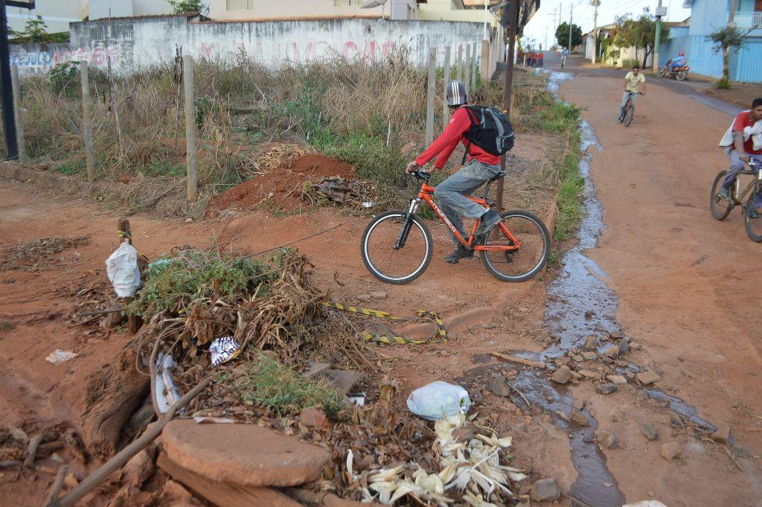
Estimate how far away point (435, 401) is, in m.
3.732
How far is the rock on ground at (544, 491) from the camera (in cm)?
310.9
